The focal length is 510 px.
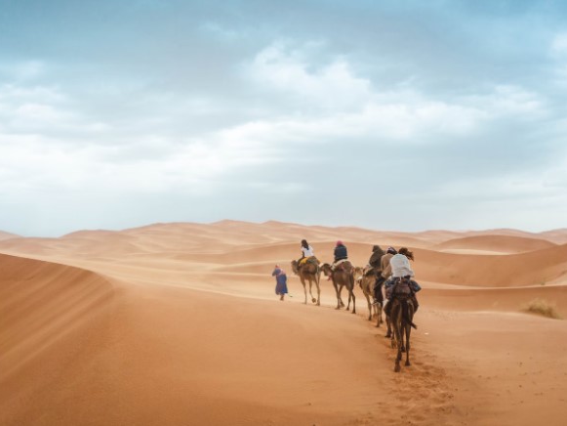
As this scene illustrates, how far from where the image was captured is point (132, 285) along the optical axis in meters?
14.0

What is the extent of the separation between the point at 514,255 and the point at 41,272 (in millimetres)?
33923

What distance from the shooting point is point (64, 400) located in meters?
8.39

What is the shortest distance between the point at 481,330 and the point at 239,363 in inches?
298

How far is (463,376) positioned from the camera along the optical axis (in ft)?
31.3

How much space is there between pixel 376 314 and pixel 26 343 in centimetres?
925

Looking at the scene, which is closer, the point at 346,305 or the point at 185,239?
the point at 346,305

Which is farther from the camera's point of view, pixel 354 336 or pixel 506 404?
pixel 354 336

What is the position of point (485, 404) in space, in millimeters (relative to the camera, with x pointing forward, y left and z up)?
(7944, -3057, -2902)

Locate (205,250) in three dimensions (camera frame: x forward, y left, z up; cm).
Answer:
(6026, 936, -451)

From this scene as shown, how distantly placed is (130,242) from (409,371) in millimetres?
64100

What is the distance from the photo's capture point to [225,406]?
7.80 meters

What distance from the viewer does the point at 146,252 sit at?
58742 mm

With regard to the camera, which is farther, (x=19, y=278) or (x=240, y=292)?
(x=240, y=292)

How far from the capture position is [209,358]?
9644mm

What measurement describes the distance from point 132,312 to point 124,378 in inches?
107

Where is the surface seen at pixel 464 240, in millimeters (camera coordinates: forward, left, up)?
(69317, -23897, -3720)

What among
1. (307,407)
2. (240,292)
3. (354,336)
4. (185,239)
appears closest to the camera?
(307,407)

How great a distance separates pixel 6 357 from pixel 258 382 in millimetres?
7083

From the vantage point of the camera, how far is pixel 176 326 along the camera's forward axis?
10.8 meters

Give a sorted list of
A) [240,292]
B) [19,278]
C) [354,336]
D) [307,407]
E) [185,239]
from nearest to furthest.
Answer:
[307,407]
[354,336]
[19,278]
[240,292]
[185,239]

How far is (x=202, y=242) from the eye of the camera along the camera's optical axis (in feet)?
240

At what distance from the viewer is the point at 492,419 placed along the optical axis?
7.28 m
